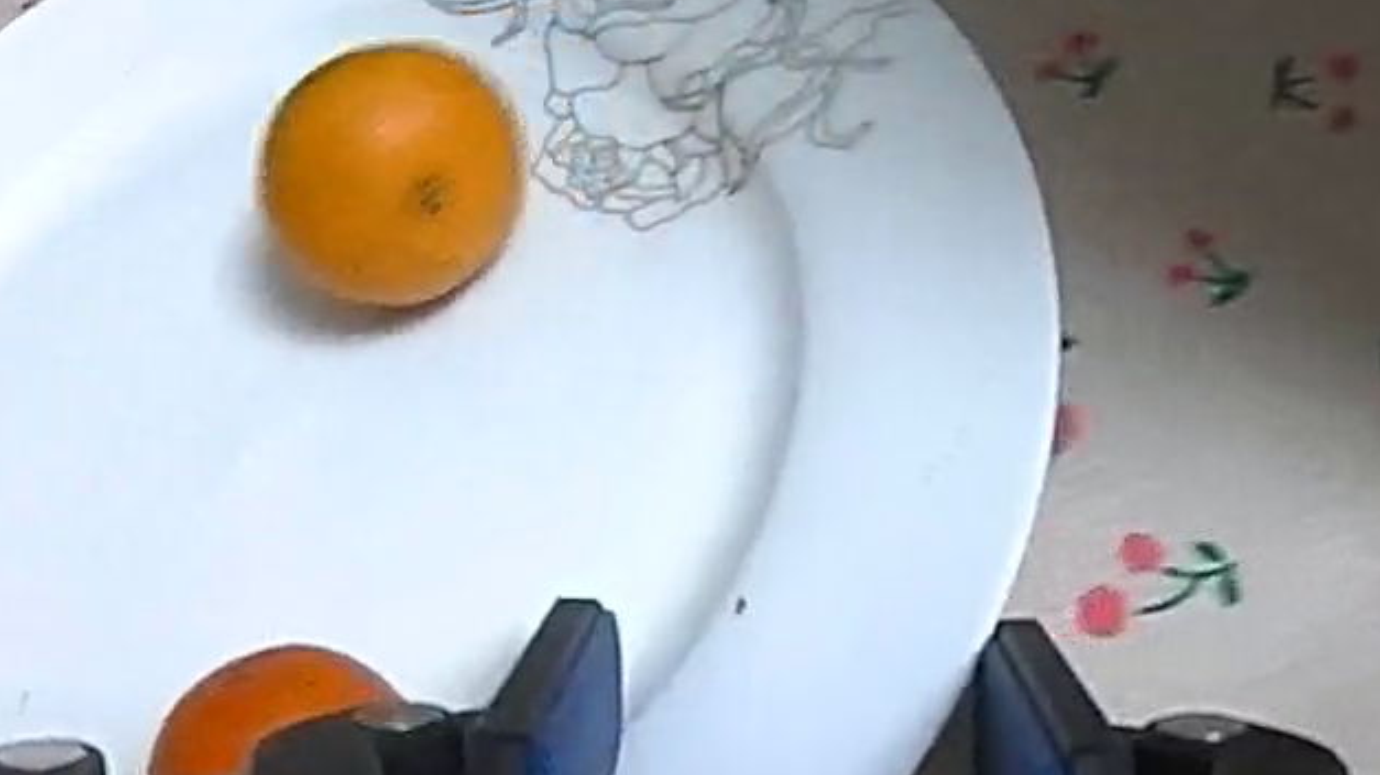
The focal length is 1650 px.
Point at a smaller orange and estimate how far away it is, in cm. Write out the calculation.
Location: (386, 161)
Opposite edges: (258, 177), (522, 177)
Span in pixels = 522 - 258 = 264 px
Physical span ≈ 3.4 cm
Depth = focal length * physical span / span in pixels = 1650 * 3.4 / 264 = 21.2 cm
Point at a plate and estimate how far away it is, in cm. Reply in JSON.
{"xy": [31, 450], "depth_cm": 19.7}
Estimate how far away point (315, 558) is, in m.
0.180
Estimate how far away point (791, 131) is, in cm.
21.4
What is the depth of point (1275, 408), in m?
0.185
